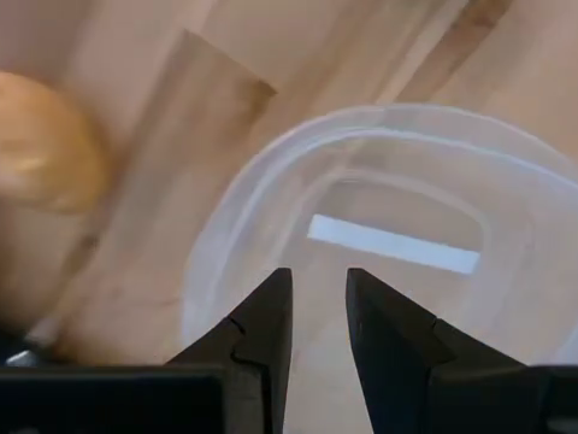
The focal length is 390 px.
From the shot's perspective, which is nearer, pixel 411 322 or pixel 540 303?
pixel 411 322

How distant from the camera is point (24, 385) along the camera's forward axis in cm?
3.5

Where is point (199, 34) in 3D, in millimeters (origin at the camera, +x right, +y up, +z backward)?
(-36, 74, -159)

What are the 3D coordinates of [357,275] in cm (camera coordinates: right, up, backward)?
(1.8, -1.5, -10.2)

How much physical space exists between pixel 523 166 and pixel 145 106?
17.7cm

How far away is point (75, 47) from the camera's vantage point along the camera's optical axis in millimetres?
158

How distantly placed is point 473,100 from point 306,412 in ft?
0.663

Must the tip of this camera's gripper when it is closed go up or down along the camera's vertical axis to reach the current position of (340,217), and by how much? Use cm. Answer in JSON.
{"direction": "up", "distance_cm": 2.0}

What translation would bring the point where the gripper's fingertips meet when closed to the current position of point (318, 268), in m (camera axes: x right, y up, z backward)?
(0.005, -0.006, -0.094)

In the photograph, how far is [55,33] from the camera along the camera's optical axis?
15.6cm

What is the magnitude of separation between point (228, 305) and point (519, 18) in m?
0.189

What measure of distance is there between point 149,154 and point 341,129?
87 millimetres

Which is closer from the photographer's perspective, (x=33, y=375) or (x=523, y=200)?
(x=33, y=375)

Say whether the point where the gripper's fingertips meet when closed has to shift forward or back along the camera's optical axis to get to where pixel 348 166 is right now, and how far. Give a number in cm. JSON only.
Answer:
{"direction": "forward", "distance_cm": 7.3}

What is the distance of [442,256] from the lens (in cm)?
20.4

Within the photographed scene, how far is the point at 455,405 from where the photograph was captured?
0.166ft

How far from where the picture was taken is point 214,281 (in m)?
0.204

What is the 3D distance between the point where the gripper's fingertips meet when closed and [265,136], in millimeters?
90

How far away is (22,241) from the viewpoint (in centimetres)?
18.9

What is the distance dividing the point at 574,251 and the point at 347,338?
131mm

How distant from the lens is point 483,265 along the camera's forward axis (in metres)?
0.207

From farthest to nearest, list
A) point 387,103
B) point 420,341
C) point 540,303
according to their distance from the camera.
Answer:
point 540,303, point 387,103, point 420,341

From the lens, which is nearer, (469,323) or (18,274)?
(18,274)

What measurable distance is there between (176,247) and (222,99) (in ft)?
0.251

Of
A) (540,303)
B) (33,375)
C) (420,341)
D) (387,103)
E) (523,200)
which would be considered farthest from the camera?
(540,303)

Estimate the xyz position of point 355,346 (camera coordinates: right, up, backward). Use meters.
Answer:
(0.016, -0.031, -0.094)

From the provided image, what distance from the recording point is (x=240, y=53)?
6.38 inches
